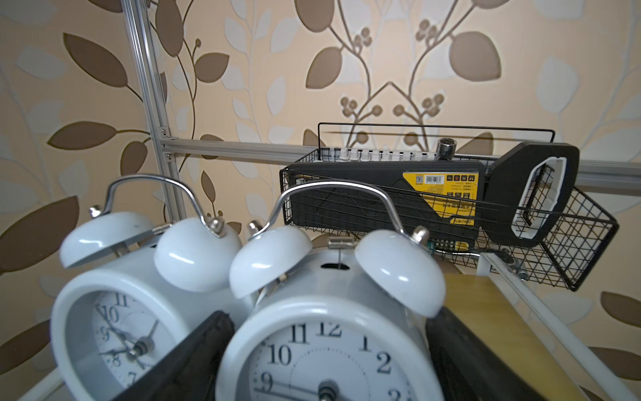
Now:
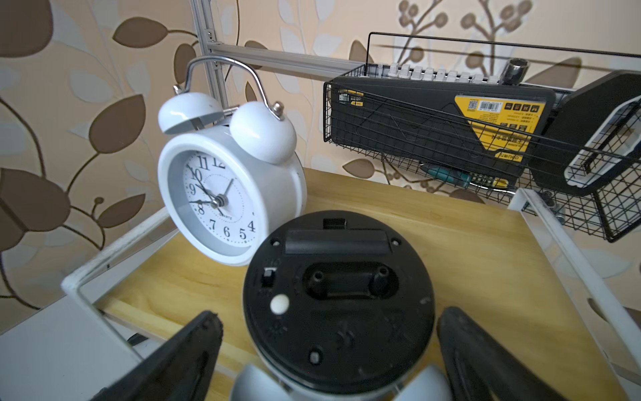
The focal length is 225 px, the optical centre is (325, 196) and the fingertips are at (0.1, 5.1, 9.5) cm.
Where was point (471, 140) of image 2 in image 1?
[425, 210]
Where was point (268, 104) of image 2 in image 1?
[205, 221]
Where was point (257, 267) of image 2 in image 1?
out of view
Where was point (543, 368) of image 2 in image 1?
out of view
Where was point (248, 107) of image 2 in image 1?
[180, 226]
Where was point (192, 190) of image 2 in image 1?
[104, 336]
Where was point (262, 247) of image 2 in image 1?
out of view
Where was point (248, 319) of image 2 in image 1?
out of view
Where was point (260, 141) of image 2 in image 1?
[192, 268]
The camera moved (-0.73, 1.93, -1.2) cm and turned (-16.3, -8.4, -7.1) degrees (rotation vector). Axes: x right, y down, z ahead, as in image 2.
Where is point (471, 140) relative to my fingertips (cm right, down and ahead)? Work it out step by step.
Same point in image 1: (425, 210)
Lens distortion: small, but non-square pixels can throw off triangulation
Depth ≈ 26.1 cm
Right of the camera ≈ 16.9 cm
Down from the camera ≈ -6.1 cm
From the fingertips = (right, down, depth) − fingertips = (16.9, -6.1, 26.1) − (0.1, 5.1, 9.5) = (16.8, -11.2, 16.6) cm
Between the fingers? no
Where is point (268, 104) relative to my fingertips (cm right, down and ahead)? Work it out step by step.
Same point in image 1: (205, 221)
Lens distortion: small, but non-square pixels can throw off triangulation
Depth ≈ 11.9 cm
Right of the camera ≈ -3.1 cm
Down from the camera ≈ -4.5 cm
From the fingertips = (right, down, depth) − fingertips = (-3.1, -4.5, 11.9) − (0.1, 5.1, 9.5) = (-3.2, -9.6, 2.4) cm
Between the fingers? no
